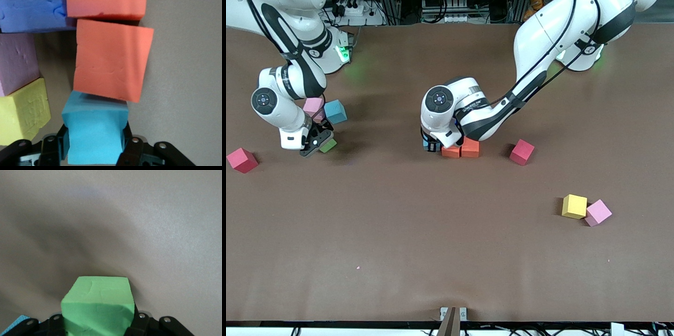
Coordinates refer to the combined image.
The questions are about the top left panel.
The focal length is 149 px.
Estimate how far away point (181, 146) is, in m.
0.197
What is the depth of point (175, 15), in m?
0.153
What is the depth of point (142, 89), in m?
0.182
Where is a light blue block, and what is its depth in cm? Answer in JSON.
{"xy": [95, 131], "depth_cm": 13.2}
